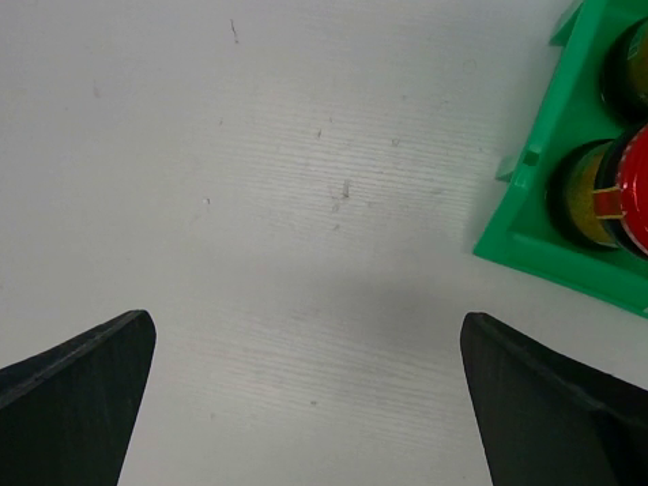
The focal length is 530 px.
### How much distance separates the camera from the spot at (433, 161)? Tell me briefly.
Measured from the camera, the spot at (433, 161) is 0.313 m away.

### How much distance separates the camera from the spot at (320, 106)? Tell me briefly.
Measured from the camera, the spot at (320, 106) is 0.322 m away.

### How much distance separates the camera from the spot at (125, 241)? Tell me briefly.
Measured from the camera, the spot at (125, 241) is 0.354 m away.

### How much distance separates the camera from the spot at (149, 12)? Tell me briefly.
Measured from the camera, the spot at (149, 12) is 0.335 m away.

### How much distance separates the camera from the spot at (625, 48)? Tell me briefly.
Measured from the camera, the spot at (625, 48) is 0.255 m away.

